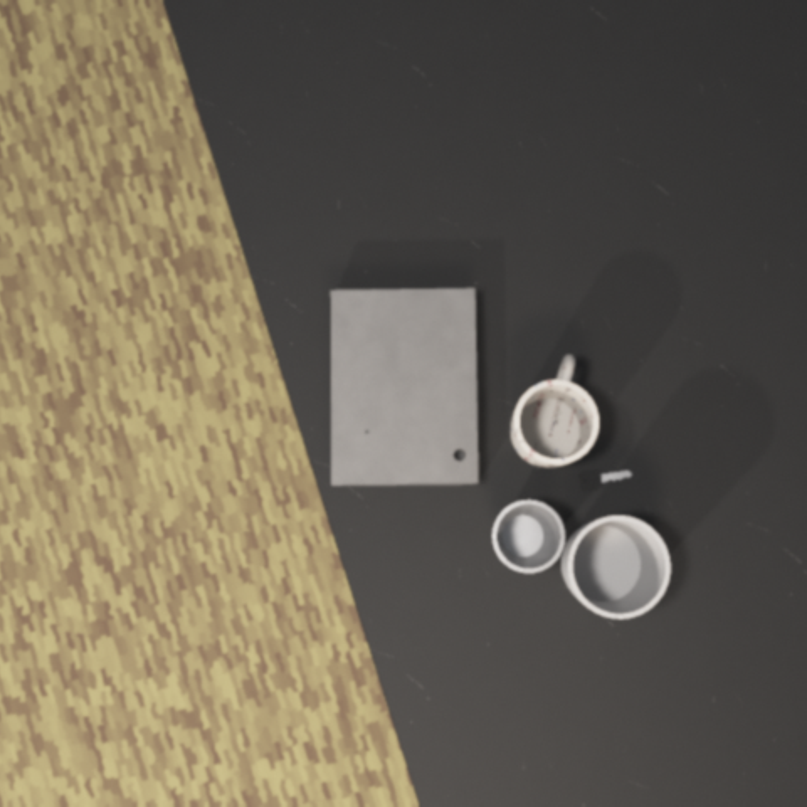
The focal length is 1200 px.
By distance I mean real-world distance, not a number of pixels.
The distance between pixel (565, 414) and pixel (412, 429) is 6.3 inches.
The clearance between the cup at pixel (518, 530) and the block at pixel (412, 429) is 1.6 inches.
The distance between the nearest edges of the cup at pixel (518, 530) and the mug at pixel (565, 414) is 1.5 inches.
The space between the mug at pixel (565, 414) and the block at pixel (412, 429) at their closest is 1.3 inches.
